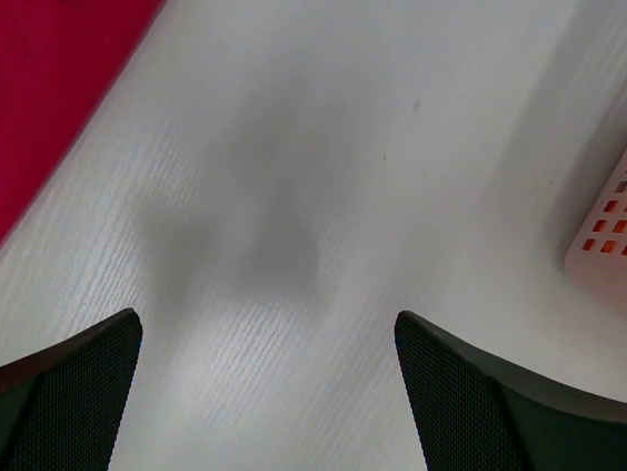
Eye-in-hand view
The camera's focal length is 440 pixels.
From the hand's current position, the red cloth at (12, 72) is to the left.
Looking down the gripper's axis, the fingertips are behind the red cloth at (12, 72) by 8.9 centimeters.
